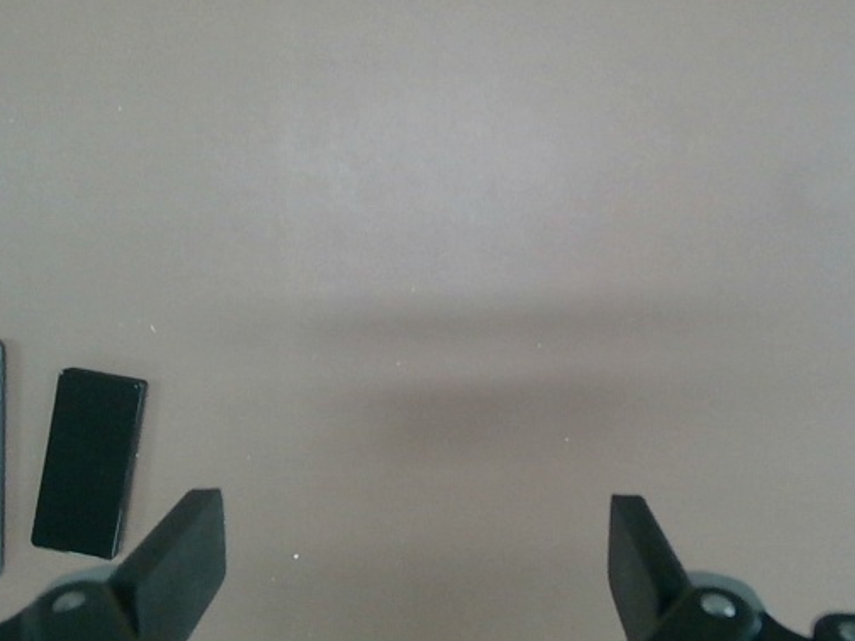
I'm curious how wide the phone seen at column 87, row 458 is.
2.9 inches
